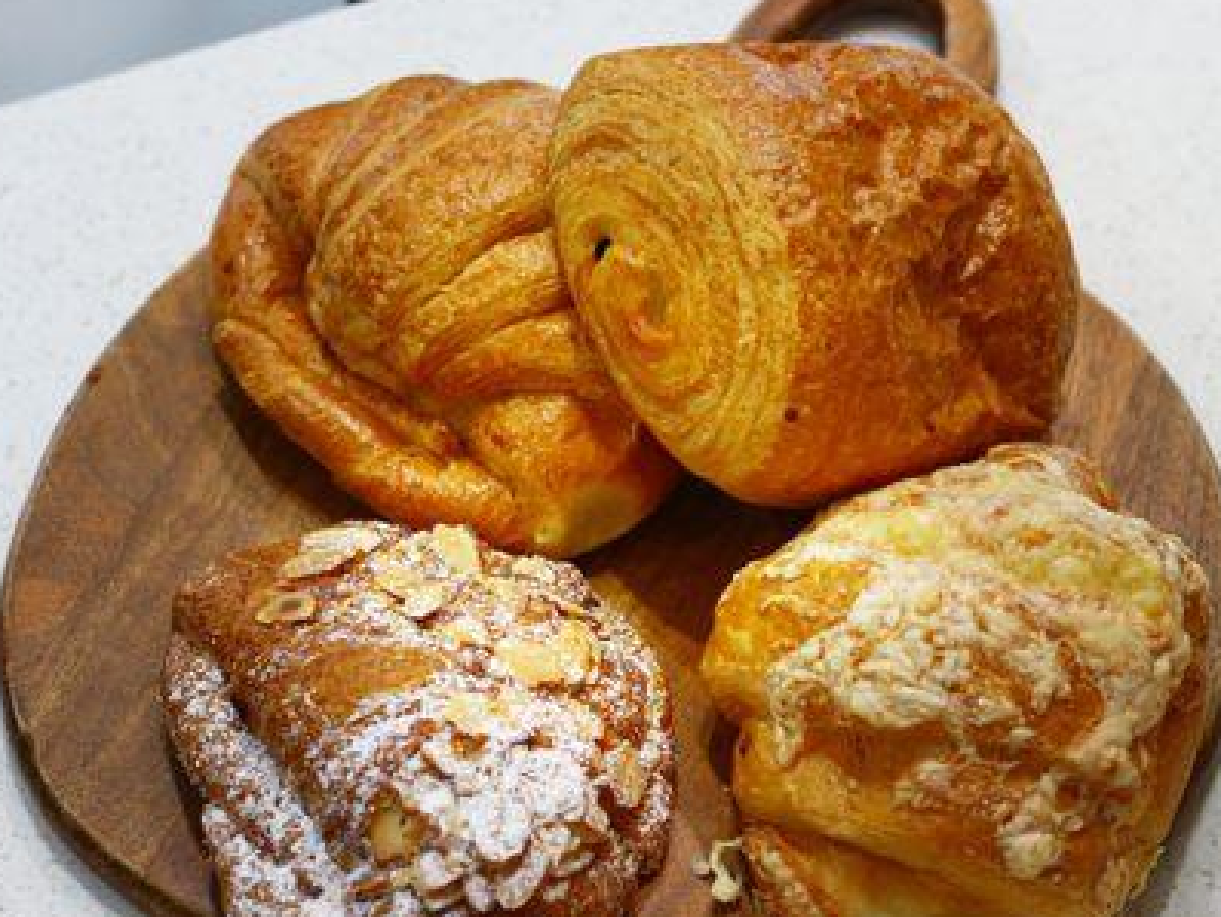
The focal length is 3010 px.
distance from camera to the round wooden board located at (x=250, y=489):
72 centimetres.
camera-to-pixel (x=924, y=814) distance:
61 centimetres.
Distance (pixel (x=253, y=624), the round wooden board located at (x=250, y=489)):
8 centimetres.
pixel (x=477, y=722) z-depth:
63 centimetres.
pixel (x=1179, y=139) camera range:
83 centimetres.
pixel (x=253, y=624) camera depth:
65 centimetres.
